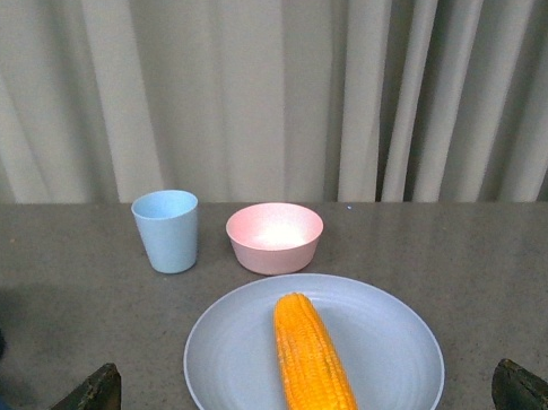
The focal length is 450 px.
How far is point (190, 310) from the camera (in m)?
0.49
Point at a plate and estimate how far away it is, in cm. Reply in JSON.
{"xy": [386, 347], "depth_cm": 42.3}
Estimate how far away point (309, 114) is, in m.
0.65
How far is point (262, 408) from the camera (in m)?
0.37
